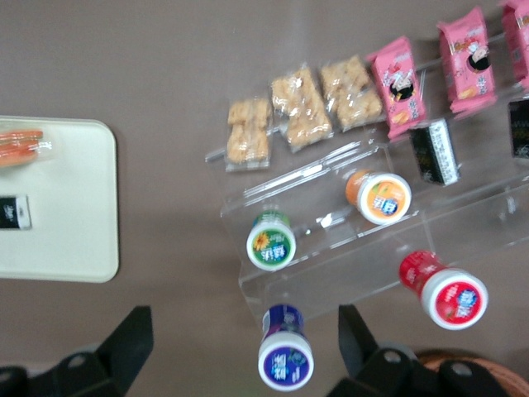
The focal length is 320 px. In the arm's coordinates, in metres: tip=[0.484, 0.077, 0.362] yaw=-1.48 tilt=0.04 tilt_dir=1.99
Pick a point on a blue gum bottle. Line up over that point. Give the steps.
Blue gum bottle: pixel (285, 352)
Spot straight below the gripper: (266, 220)
Offset right in the image: about 0.019 m
Offset up in the image: about -0.119 m
Image right, in the arm's axes = (cos(yaw), sin(yaw)) = (cos(-1.48), sin(-1.48)) = (0.091, -0.996)
Image up, in the arm's axes = (-sin(yaw), cos(yaw)) = (0.996, 0.091)
Move = offset right * image right + offset up * image up = 0.019 * (0.091, -0.996) + (-0.119) * (0.996, 0.091) = (-0.117, -0.030) m
New position = tip + move = (0.484, 0.077) + (-0.117, -0.030) = (0.367, 0.047) m
Length of the move = sqrt((-0.117)^2 + (-0.030)^2) = 0.121 m
Lined up already (within 0.02 m)? 0.121 >= 0.02, so no
